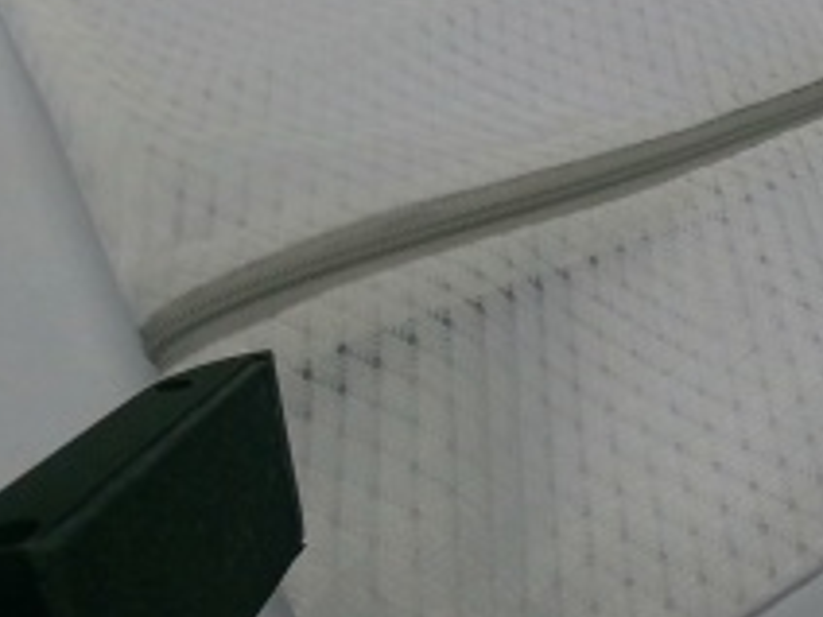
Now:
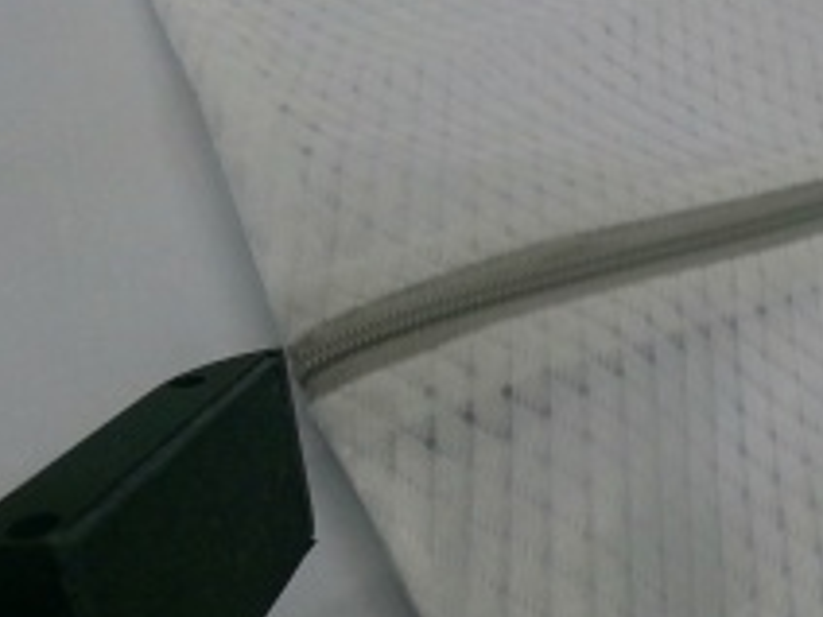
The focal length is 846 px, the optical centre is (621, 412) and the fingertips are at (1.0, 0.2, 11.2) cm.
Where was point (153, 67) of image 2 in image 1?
[9, 89]
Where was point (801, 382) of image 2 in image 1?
[633, 321]
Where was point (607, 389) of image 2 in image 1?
[436, 339]
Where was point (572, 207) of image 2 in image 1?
[408, 181]
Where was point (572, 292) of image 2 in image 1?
[405, 257]
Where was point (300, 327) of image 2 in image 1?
[149, 309]
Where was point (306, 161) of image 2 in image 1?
[152, 160]
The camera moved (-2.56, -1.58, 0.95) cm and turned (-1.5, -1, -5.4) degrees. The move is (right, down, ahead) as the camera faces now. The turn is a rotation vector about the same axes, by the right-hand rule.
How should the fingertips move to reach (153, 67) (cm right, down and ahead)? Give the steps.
Same point in image 1: (9, 89)
Lens distortion: small
With the camera's turn undone = (9, 89) rotated by (1.5, 1, 5.4) degrees = (58, 12)
Parallax in x = 58 − 153 = -95 px
Pixels from centre = 58 − 621 = -563 px
Depth = (focal length × move right − pixels from centre × move ahead) / parallax = (846 × (-2.56) − (-563) × 0.95) / (-95) = (-2165.76 − (-534.85)) / (-95) = -1630.91 / (-95) = 17.2 cm
Right of the camera = (x − centre x) × depth / focal length = (153 − 621) × 17.2 / 846 = -9.5 cm
Down from the camera = (y − centre y) × depth / focal length = (67 − 412) × 17.2 / 846 = -7.0 cm
Offset = (right, down, depth) − fingertips = (-9.5, -7.0, 17.2) − (1.0, 0.2, 11.2) = (-10.5, -7.2, 6.0) cm
Between the fingers? no
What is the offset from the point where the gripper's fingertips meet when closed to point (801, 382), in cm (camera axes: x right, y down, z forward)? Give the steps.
Same point in image 1: (633, 321)
Lens distortion: small
With the camera's turn undone = (633, 321) rotated by (1.5, 1, 5.4) degrees = (657, 301)
Parallax in x = 657 − 801 = -144 px
Pixels from centre = 657 − 621 = 36 px
Depth = (focal length × move right − pixels from centre × move ahead) / parallax = (846 × (-2.56) − 36 × 0.95) / (-144) = (-2165.76 − 34.2) / (-144) = -2199.96 / (-144) = 15.3 cm
Right of the camera = (x − centre x) × depth / focal length = (801 − 621) × 15.3 / 846 = 3.3 cm
Down from the camera = (y − centre y) × depth / focal length = (382 − 412) × 15.3 / 846 = -0.5 cm
Offset = (right, down, depth) − fingertips = (3.3, -0.5, 15.3) − (1.0, 0.2, 11.2) = (2.3, -0.7, 4.1) cm
Between the fingers? no
